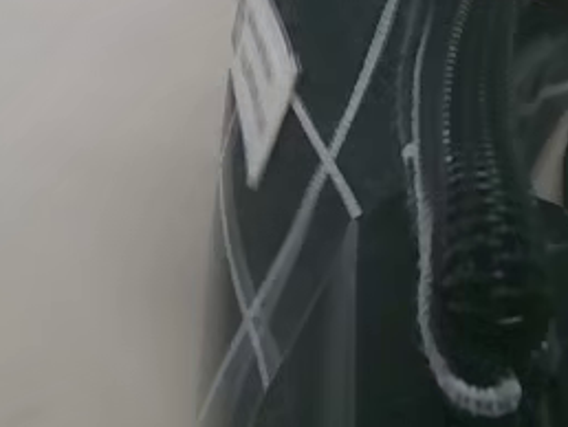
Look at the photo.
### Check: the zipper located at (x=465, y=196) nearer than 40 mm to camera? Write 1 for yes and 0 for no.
0

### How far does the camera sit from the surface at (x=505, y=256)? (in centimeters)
6.5 cm.

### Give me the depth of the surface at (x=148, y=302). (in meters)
Around 0.236 m.

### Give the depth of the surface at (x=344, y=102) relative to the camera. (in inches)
Approximately 4.6 in.

